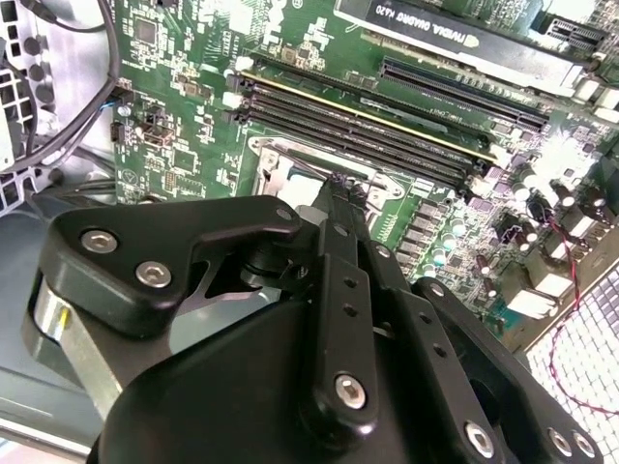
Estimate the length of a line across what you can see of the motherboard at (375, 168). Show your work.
True size ~ 30.2 cm
Endpoints: (117, 168), (595, 168)
Apparent size = 595 - 117 = 478 px
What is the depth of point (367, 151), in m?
0.228
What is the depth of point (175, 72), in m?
0.225
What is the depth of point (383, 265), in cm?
11.8
